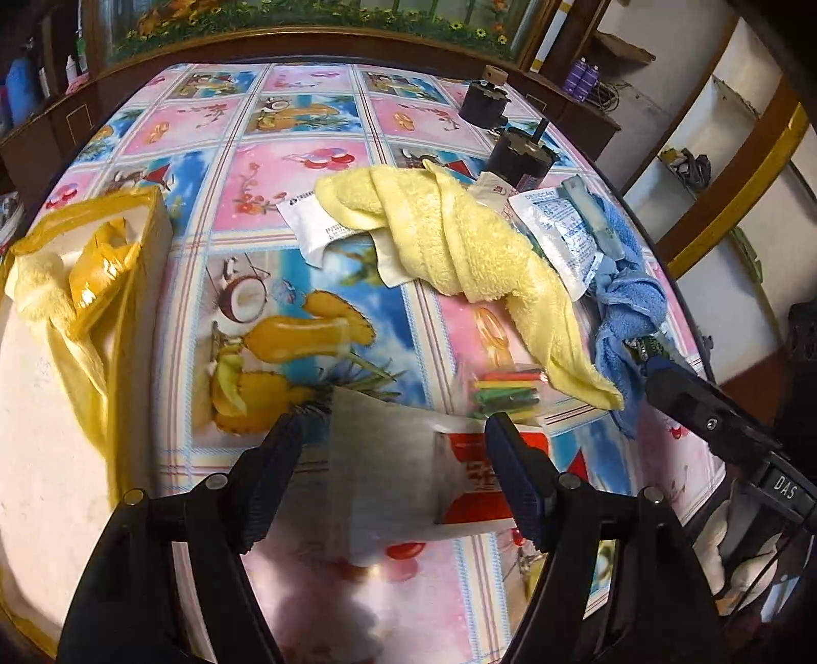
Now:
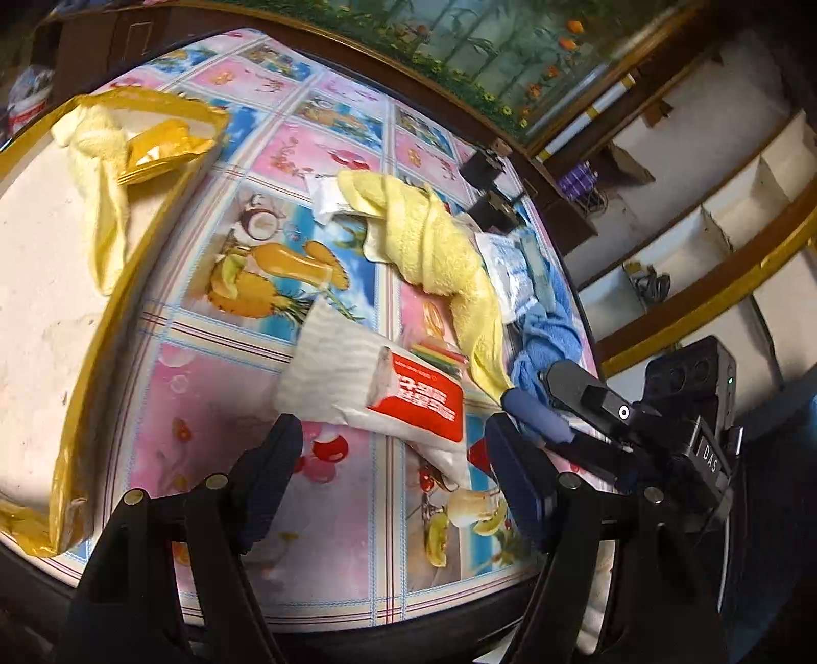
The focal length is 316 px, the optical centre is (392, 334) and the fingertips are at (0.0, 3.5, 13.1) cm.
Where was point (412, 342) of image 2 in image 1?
[472, 378]
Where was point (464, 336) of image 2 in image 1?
[534, 341]
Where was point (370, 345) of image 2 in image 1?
[419, 438]
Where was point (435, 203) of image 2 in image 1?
[446, 185]
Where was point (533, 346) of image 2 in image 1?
[613, 316]
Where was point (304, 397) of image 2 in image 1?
[360, 531]
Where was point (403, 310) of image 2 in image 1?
[450, 335]
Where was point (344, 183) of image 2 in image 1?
[326, 201]
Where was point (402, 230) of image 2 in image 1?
[417, 238]
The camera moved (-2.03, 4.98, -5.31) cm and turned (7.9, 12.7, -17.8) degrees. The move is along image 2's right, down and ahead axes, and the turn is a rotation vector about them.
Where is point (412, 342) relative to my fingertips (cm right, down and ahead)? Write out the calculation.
Match in image 1: (472, 378)
Lens distortion: small
Without the rotation = (472, 378) rotated by (-7.9, -12.7, 17.8) degrees = (379, 433)
Disparity in y = 433 - 342 = 91 px
Pixels from centre = 433 - 334 = 99 px
Depth = (focal length * move down - pixels from centre * move ahead) / disparity = (316 * 4.98 - 99 * (-5.31)) / 91 = (1573.68 - (-525.69)) / 91 = 2099.37 / 91 = 23.1 cm
Right of the camera = (x - centre x) * depth / focal length = (412 - 392) * 23.1 / 316 = 1.5 cm
Down from the camera = (y - centre y) * depth / focal length = (342 - 334) * 23.1 / 316 = 0.6 cm
From the fingertips = (right, down, depth) - fingertips = (1.5, 0.6, 23.1) - (0.0, 3.5, 13.1) = (1.5, -2.9, 10.0) cm
Is that point where the fingertips would close? no
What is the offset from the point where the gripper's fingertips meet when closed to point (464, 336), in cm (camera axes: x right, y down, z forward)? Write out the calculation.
Match in image 1: (534, 341)
Lens distortion: small
Without the rotation = (534, 341) rotated by (-7.9, -12.7, 17.8) degrees = (444, 413)
Disparity in y = 413 - 336 = 77 px
Pixels from centre = 413 - 334 = 79 px
Depth = (focal length * move down - pixels from centre * move ahead) / disparity = (316 * 4.98 - 79 * (-5.31)) / 77 = (1573.68 - (-419.49)) / 77 = 1993.17 / 77 = 25.9 cm
Right of the camera = (x - centre x) * depth / focal length = (464 - 392) * 25.9 / 316 = 5.9 cm
Down from the camera = (y - centre y) * depth / focal length = (336 - 334) * 25.9 / 316 = 0.2 cm
From the fingertips = (right, down, depth) - fingertips = (5.9, 0.2, 25.9) - (0.0, 3.5, 13.1) = (5.9, -3.3, 12.8) cm
Is that point where the fingertips would close? no
